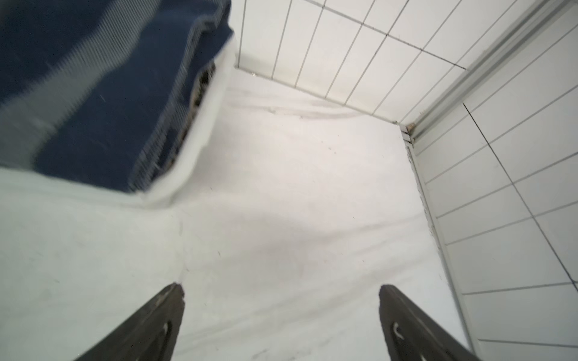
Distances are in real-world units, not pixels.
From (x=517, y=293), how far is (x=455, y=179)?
0.649 ft

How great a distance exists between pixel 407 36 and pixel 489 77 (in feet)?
0.593

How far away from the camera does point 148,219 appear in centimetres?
23.2

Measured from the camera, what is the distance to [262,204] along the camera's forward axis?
11.09 inches

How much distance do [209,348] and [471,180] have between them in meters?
0.503

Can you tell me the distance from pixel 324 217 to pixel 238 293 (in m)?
0.150

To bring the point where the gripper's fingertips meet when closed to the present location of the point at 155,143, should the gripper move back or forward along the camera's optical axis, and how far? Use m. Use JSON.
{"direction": "forward", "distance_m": 0.051}

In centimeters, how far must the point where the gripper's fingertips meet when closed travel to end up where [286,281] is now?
15.6

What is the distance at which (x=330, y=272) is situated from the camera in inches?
10.24

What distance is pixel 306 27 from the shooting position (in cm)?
39.1

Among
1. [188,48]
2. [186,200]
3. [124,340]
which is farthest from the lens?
[186,200]

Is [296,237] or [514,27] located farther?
[514,27]

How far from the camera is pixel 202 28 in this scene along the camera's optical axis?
0.190m

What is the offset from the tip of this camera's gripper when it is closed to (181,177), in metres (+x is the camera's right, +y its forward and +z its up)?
(-0.079, 0.061, 0.053)

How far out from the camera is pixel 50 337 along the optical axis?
16.5cm

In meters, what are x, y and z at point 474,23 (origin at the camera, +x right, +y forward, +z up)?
(0.332, 0.350, 0.253)

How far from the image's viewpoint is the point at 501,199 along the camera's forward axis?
1.137 ft

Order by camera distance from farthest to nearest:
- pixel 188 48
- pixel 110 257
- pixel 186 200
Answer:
pixel 186 200 → pixel 110 257 → pixel 188 48

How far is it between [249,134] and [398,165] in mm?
312

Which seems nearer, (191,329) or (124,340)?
(124,340)

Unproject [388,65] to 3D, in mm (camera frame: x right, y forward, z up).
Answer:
(214, 414, 219)

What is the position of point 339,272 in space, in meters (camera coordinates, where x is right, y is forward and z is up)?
(0.073, 0.265, -0.112)

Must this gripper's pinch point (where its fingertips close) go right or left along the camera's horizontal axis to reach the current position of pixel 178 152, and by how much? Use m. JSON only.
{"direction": "left", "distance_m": 0.087}

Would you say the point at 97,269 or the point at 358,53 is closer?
the point at 97,269

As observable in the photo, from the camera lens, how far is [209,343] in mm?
191

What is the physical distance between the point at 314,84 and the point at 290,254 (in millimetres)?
372

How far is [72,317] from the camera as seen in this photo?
0.175 meters
